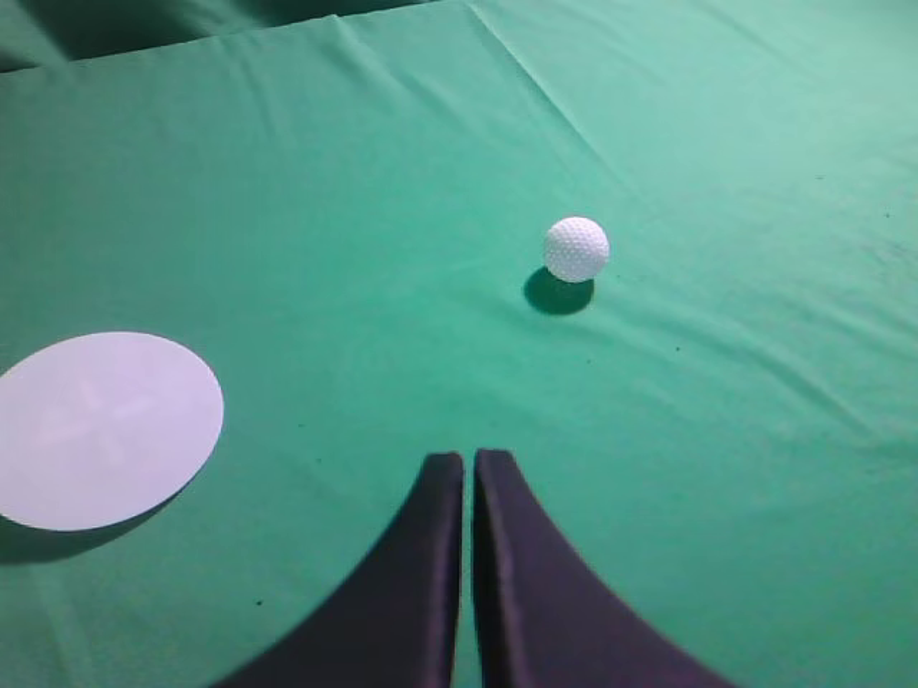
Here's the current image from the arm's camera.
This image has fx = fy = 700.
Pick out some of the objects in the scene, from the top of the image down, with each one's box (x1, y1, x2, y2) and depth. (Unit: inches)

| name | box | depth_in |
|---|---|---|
| white golf ball | [544, 216, 610, 282] | 16.2 |
| white plate | [0, 333, 224, 532] | 14.1 |

